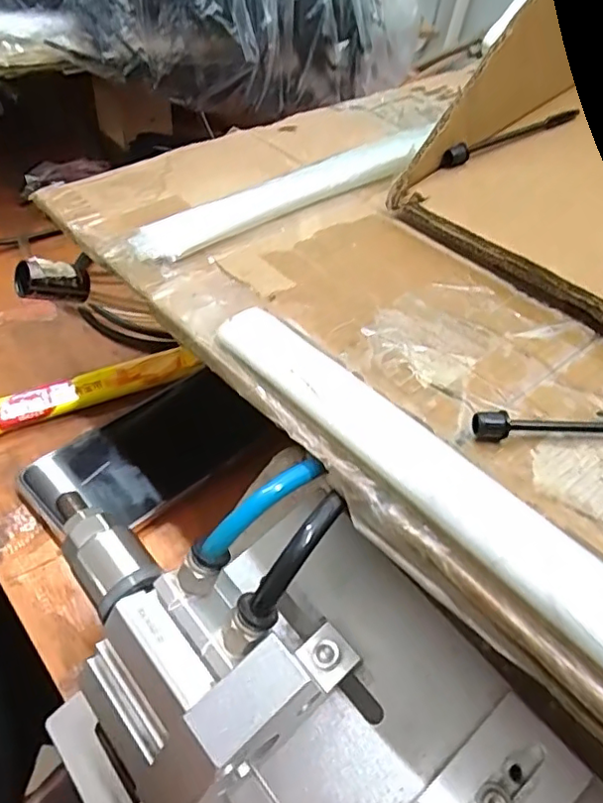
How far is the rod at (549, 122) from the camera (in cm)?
35.8
